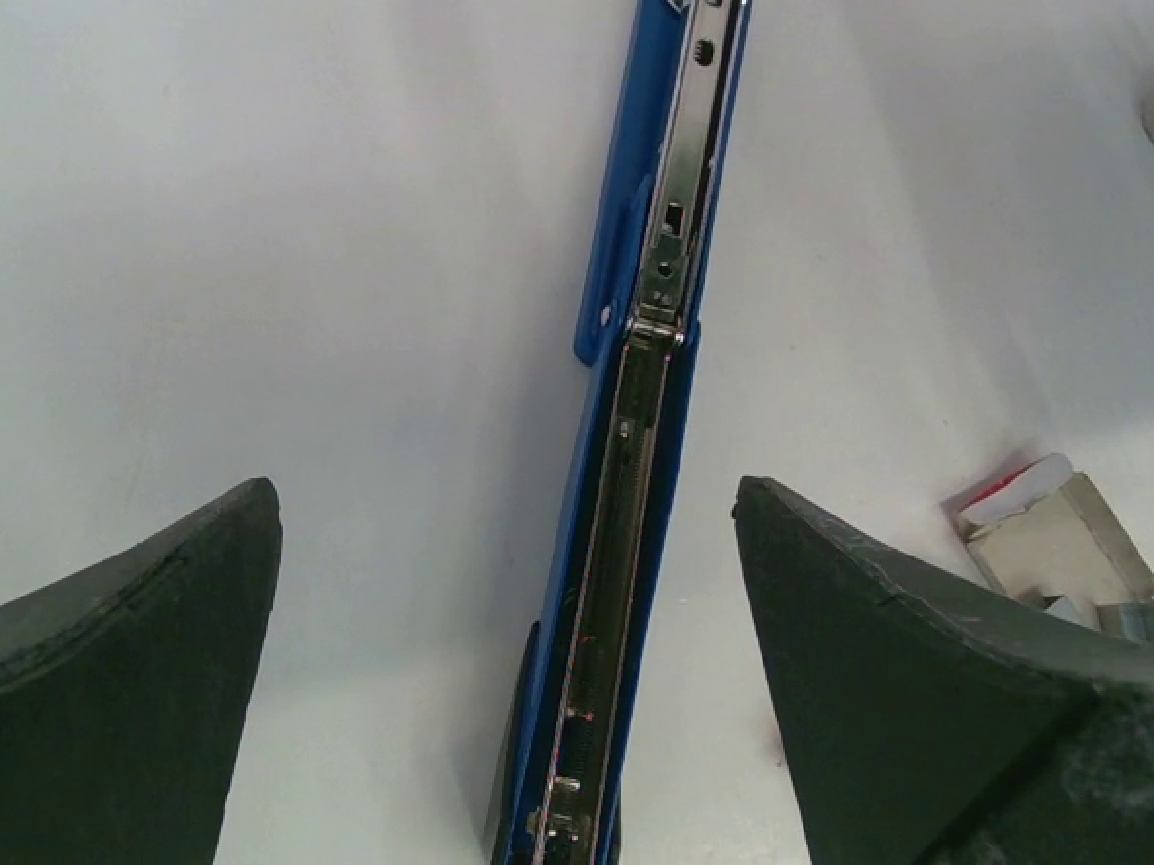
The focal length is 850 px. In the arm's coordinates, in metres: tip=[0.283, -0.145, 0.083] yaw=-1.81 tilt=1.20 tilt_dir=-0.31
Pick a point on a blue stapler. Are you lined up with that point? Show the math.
Blue stapler: at (637, 319)
Going straight down, the gripper lands at: (466, 555)
Error right in the picture ≈ 0.041 m
Error up in the picture ≈ 0.057 m
Picture right, in the arm's axes = (cos(yaw), sin(yaw)) = (cos(-1.81), sin(-1.81)) = (-0.237, -0.972)
Picture up, in the arm's axes = (-sin(yaw), cos(yaw)) = (0.972, -0.237)
Move = error right × picture right + error up × picture up = 0.041 × (-0.237, -0.972) + 0.057 × (0.972, -0.237) = (0.046, -0.053) m
Target = tip + move = (0.283, -0.145) + (0.046, -0.053) = (0.329, -0.198) m
Length of the move = √(0.046² + (-0.053)²) = 0.070 m
Lined up (within 0.02 m)? 0.070 ≥ 0.02, so no
